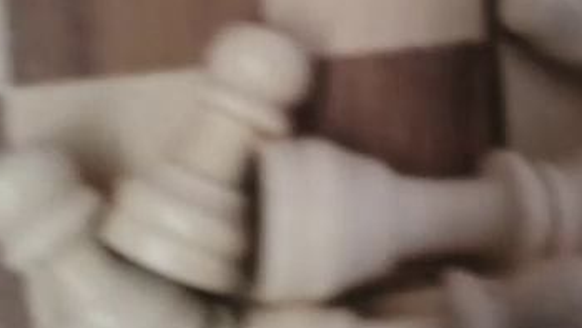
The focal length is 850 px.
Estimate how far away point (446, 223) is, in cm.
9.2
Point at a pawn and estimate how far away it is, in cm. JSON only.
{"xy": [177, 220], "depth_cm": 8.1}
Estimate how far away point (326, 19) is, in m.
0.10
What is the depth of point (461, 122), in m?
0.11
